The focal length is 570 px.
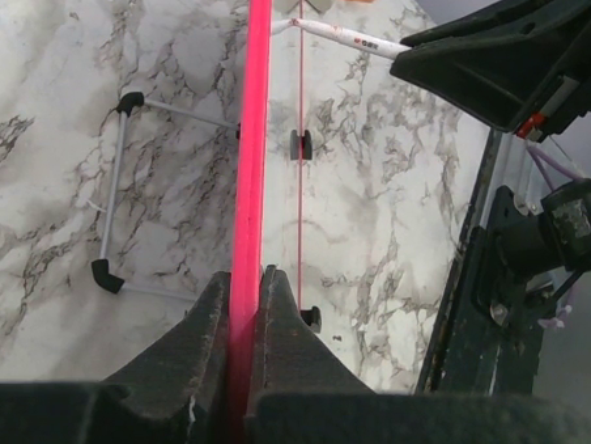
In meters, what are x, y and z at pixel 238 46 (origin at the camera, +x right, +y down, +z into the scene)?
(-0.054, -0.164, 0.525)

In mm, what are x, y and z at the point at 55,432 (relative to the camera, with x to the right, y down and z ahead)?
(-14, 12, 31)

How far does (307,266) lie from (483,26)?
0.762ft

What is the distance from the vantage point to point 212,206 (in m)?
0.438

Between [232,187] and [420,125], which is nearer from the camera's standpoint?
[232,187]

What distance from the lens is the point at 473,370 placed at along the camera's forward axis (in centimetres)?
55.2

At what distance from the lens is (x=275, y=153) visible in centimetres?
50.0

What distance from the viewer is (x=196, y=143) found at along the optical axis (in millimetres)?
451

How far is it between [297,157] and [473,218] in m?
0.252

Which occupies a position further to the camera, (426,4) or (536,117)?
(426,4)

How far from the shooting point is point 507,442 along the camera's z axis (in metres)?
0.032

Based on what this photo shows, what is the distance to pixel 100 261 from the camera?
35.9 cm

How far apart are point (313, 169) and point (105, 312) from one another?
242 mm

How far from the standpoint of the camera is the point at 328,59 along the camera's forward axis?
1.982ft

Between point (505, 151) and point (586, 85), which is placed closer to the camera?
point (586, 85)

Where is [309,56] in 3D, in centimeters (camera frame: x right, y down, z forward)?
(1.4, -17.1, 58.4)

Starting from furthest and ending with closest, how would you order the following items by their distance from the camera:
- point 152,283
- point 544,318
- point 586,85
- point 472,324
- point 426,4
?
point 426,4
point 544,318
point 472,324
point 152,283
point 586,85

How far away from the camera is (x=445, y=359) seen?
1.744 feet

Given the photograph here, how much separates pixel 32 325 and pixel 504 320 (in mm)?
470

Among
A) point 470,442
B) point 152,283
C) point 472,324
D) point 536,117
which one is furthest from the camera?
point 472,324

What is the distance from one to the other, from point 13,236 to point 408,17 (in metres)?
0.592

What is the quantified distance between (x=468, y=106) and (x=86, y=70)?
0.272m

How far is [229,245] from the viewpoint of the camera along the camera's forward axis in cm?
43.4
